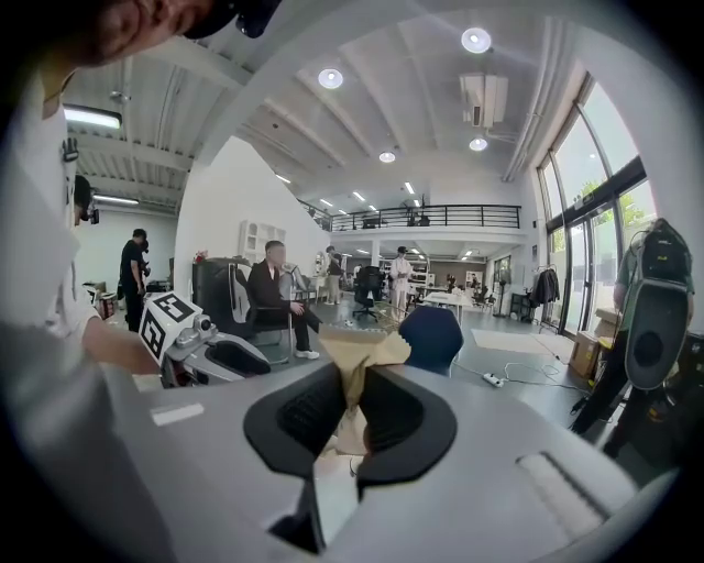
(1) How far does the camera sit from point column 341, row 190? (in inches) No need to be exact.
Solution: 284 inches
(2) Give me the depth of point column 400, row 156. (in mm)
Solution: 5696 millimeters
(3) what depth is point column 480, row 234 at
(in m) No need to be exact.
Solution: 4.73 meters
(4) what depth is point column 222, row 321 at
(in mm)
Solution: 1647 millimeters
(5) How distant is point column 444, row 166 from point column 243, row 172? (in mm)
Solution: 6474 millimeters
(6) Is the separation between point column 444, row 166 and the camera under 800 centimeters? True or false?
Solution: true
